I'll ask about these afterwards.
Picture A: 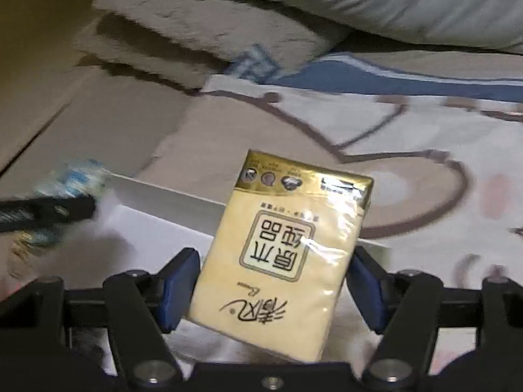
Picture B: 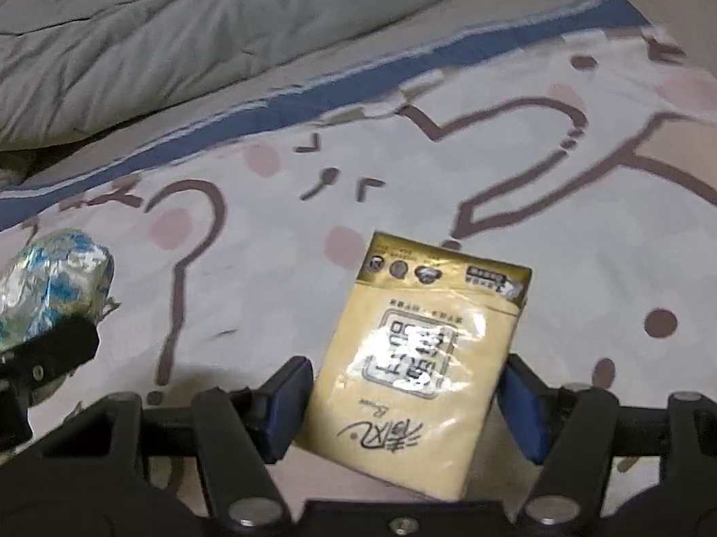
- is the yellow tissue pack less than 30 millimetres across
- no
